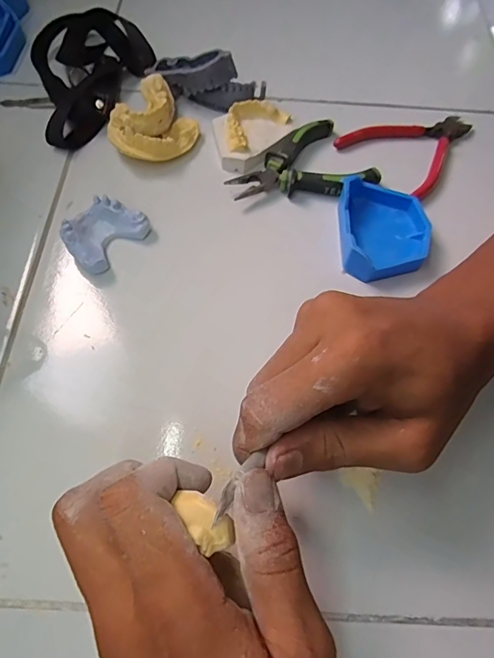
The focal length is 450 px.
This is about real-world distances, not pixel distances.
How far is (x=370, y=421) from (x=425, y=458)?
0.028m

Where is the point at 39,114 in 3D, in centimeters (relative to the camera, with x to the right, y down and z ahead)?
(-17.7, -18.4, 38.0)

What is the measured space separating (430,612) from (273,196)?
0.288 m

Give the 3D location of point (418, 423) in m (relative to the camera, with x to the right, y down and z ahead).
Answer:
(0.074, 0.041, 0.194)

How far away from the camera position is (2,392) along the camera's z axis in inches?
10.80

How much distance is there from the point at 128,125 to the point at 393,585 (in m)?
0.354

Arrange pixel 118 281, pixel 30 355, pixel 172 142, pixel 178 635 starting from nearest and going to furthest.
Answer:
pixel 178 635
pixel 30 355
pixel 118 281
pixel 172 142

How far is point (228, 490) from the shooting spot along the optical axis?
183mm

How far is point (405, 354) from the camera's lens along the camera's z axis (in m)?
0.189

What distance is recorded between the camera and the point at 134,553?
0.520ft

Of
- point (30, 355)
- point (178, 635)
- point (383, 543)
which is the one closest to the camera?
point (178, 635)

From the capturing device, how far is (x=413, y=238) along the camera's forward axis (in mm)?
332

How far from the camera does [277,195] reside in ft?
1.152

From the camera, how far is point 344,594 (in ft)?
0.759

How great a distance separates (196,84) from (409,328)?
0.296 m

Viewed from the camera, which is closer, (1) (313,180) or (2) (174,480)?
(2) (174,480)

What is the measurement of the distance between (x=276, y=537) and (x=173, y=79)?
1.201ft

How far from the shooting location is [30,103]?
385 mm

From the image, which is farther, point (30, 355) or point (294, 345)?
point (30, 355)

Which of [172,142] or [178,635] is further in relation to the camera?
[172,142]

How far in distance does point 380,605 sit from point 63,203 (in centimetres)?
33.8

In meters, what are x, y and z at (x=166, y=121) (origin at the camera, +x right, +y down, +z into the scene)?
(-0.065, -0.168, 0.361)

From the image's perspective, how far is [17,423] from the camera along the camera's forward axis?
26.9 centimetres
